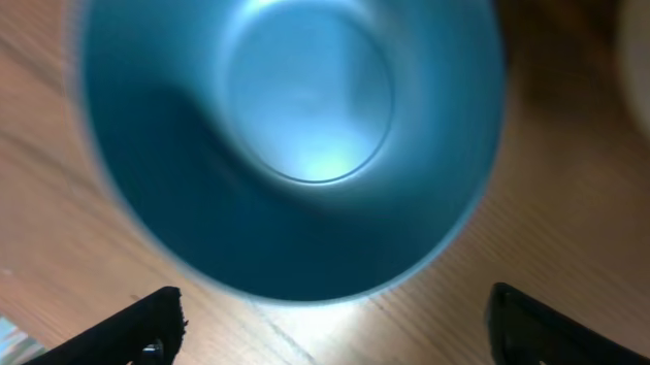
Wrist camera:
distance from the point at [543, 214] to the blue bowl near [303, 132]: 5 inches.
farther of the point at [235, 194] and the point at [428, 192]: The point at [235, 194].
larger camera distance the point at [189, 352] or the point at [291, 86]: The point at [189, 352].
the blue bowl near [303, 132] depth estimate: 7 inches.
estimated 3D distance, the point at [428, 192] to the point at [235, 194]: 4 inches.
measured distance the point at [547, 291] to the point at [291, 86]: 7 inches.
